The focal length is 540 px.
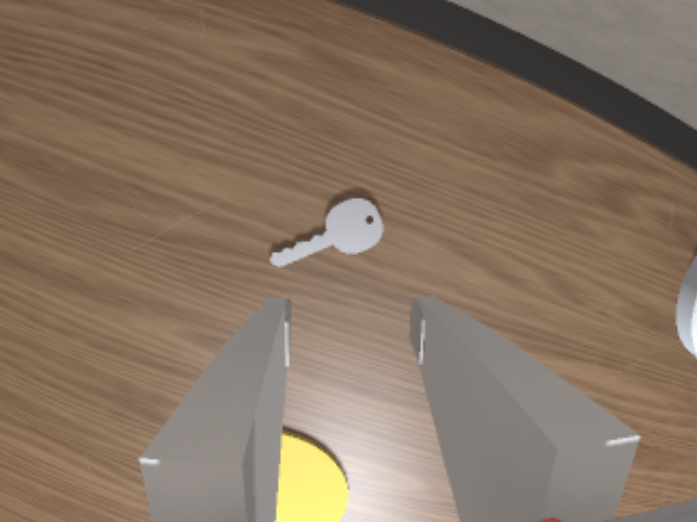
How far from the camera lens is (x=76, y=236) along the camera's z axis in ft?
0.843

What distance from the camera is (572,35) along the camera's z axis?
0.914 metres

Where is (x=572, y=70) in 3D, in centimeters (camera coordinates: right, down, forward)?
(51.4, -42.1, 110.6)

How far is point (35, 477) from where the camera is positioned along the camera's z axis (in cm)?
30.7

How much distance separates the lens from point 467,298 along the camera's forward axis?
27.8 centimetres

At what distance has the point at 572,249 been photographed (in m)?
0.273

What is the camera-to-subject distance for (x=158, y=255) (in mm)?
262

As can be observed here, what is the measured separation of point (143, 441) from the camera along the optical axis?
0.977ft

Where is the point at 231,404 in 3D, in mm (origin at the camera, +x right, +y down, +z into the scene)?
(-16, 21, 74)

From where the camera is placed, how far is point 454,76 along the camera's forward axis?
0.243 meters

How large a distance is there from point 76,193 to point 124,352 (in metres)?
0.091
